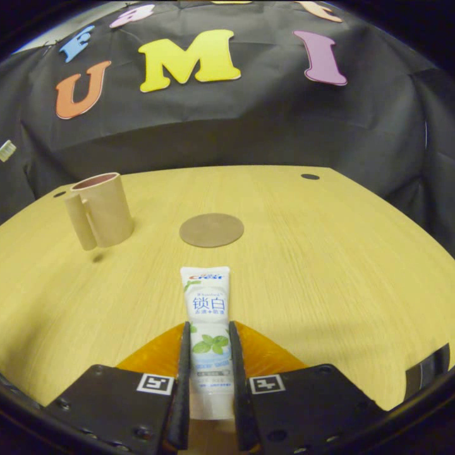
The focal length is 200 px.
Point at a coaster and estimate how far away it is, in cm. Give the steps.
Pixel: (212, 230)
Endpoints: (179, 230), (244, 230)
Size in pixels = 244 - 179 = 65 px
Actual size ≈ 8.8 cm
Depth = focal length × actual size / size in pixels = 200 × 8.8 / 65 = 27.1 cm
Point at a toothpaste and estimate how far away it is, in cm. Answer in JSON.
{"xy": [209, 328], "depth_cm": 12.2}
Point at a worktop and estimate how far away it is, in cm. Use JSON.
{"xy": [345, 265], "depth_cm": 19.1}
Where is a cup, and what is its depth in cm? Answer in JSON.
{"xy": [101, 210], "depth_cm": 22.7}
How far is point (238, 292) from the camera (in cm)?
17.8
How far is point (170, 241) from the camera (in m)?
0.258
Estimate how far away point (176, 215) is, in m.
0.324
